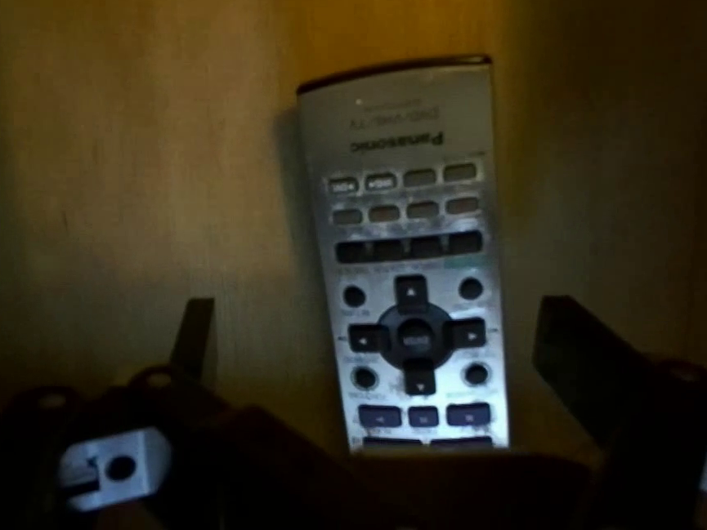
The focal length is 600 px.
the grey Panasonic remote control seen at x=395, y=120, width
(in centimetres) Roughly 4.9 cm.
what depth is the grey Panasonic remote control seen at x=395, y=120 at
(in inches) Roughly 6.3 in.
